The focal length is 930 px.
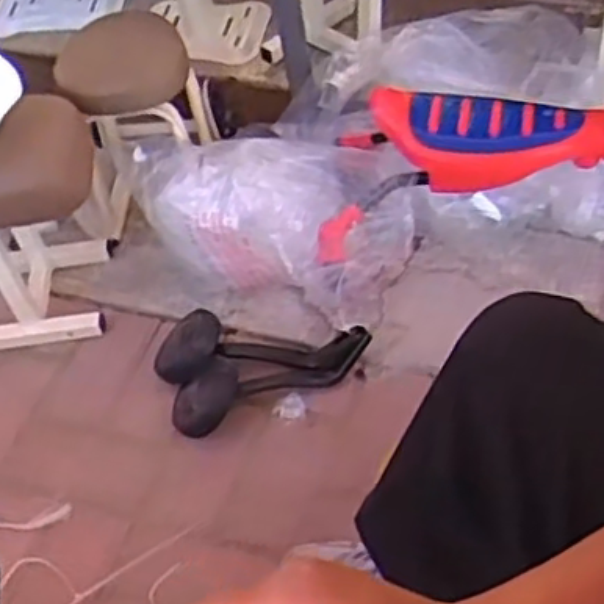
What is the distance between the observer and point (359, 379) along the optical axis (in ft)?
4.07

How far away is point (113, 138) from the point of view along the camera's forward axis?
1.48m

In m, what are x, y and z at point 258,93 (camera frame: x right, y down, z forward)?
(-0.069, -0.334, 1.503)

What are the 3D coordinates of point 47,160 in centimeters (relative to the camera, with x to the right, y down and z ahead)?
(-32.3, -18.0, 120.1)

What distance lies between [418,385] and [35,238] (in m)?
0.61

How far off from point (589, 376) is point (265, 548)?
569 mm

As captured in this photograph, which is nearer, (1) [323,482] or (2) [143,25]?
(1) [323,482]

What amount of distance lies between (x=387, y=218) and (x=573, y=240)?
11.61 inches

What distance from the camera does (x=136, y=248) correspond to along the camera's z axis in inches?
56.90

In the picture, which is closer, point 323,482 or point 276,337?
point 323,482

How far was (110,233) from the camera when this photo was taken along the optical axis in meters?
1.45

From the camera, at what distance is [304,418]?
47.74 inches

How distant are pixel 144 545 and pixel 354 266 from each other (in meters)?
0.44

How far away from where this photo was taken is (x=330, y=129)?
1365mm

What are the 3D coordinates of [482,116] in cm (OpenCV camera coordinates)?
(23.8, -24.4, 122.7)

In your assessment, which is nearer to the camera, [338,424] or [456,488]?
[456,488]

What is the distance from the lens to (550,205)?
1.30 meters

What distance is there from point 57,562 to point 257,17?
3.181 feet

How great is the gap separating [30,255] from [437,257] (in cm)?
60.7

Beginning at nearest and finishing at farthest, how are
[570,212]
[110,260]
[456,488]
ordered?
[456,488] → [570,212] → [110,260]

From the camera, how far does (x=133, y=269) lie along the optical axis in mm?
1419

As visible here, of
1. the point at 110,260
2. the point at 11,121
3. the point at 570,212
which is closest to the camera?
the point at 11,121

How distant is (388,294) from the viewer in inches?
51.91
